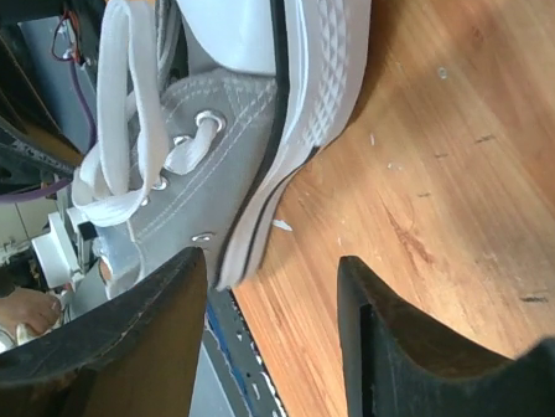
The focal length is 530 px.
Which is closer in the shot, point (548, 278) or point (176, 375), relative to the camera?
point (176, 375)

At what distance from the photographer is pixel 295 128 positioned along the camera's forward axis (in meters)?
0.167

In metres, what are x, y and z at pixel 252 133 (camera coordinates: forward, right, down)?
(0.176, -0.008, -0.025)

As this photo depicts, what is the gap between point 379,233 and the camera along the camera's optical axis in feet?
0.626

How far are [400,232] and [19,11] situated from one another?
0.401 m

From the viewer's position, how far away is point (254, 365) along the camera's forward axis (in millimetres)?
377

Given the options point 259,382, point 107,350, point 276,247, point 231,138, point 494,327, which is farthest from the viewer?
point 259,382

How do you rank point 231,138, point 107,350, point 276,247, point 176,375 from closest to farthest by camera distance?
point 107,350
point 176,375
point 231,138
point 276,247

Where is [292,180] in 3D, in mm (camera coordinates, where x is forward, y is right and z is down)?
(234, 7, -12)

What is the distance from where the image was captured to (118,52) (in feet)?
0.621

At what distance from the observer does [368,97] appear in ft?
0.561

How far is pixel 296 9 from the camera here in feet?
0.451

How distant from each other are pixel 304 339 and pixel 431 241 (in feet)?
0.444

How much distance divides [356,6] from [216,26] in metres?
0.041

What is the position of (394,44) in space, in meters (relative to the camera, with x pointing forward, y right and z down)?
(0.153, 0.034, -0.048)

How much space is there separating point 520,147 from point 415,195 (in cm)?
4.4

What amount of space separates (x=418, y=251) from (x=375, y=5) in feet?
0.258

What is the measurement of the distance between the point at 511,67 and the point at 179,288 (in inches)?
3.60

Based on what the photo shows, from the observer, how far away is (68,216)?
39.81 inches

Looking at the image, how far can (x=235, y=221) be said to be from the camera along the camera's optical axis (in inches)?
8.52

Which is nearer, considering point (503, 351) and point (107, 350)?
point (107, 350)

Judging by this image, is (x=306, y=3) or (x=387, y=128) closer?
(x=306, y=3)

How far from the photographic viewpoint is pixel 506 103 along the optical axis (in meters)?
0.127
